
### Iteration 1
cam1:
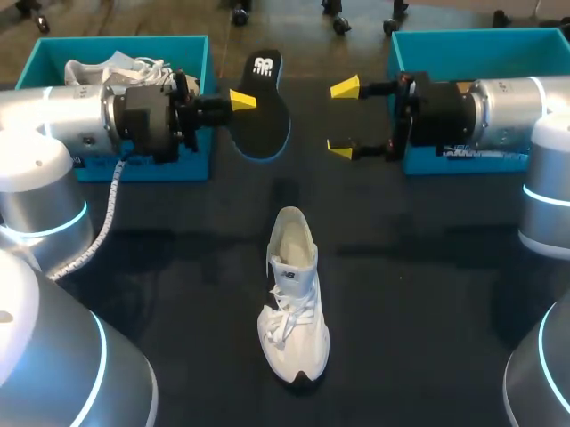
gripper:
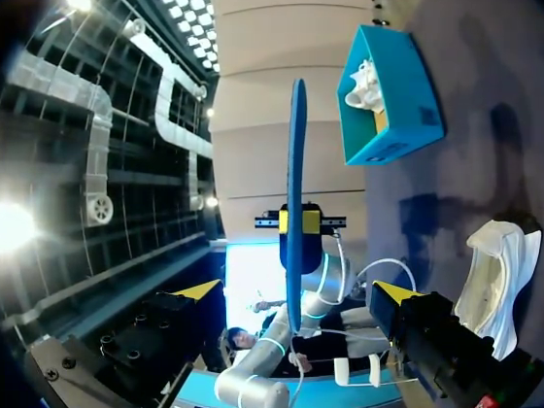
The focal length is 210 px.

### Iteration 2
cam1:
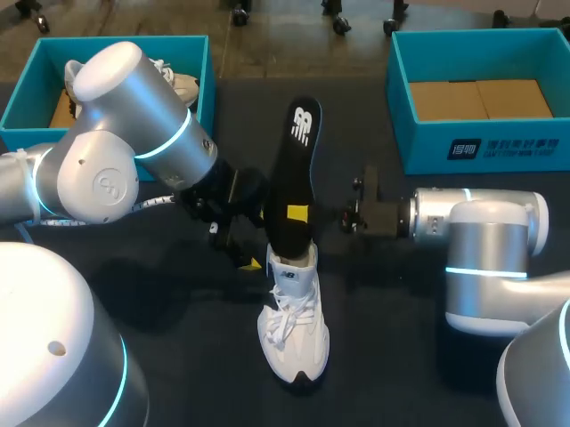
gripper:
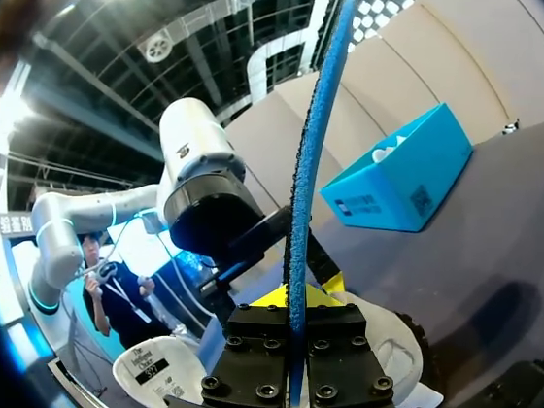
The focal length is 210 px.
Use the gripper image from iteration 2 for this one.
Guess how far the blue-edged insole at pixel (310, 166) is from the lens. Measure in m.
0.07 m
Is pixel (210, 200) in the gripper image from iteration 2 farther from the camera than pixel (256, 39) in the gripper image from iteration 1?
No
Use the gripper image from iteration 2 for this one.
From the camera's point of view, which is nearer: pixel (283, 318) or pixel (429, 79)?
Pixel (283, 318)
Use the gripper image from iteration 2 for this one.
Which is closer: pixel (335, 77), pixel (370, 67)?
Pixel (335, 77)
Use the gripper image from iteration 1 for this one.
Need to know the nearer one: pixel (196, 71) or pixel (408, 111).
Pixel (408, 111)
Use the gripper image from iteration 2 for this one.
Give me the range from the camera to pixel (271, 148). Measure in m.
1.85 m
